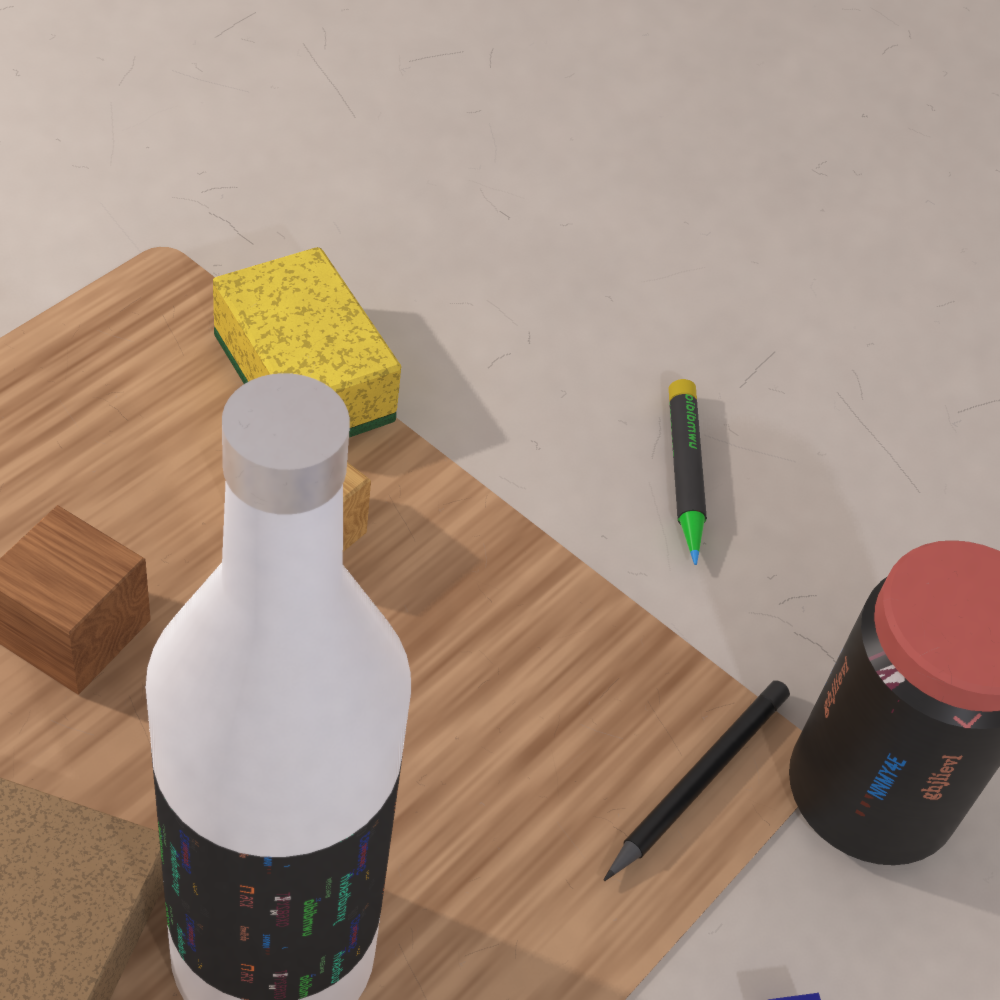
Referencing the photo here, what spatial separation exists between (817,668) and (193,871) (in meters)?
0.325

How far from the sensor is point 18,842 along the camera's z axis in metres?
0.620

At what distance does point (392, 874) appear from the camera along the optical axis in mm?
660

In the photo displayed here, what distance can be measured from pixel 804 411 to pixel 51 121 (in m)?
0.426

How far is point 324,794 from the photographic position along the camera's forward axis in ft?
1.553

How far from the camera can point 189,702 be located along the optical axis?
0.464 m

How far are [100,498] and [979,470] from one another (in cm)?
41.7

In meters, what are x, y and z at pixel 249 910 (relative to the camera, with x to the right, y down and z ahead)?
(-0.077, 0.127, 0.525)

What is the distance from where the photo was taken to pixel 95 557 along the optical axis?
0.680 m

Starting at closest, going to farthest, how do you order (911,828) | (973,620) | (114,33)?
(973,620) → (911,828) → (114,33)

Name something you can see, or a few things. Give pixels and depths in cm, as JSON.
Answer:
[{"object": "block", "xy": [71, 598], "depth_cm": 66.7}, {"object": "bottle", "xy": [277, 723], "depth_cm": 45.6}]

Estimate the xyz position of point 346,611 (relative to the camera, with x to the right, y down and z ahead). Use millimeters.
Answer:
(-41, 30, 454)

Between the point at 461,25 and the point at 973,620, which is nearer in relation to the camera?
the point at 973,620

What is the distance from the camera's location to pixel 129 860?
2.035 feet

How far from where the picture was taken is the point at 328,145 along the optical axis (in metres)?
0.921

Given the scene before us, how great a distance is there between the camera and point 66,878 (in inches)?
24.15

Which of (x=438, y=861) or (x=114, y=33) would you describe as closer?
(x=438, y=861)

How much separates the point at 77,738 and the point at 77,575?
0.216 ft
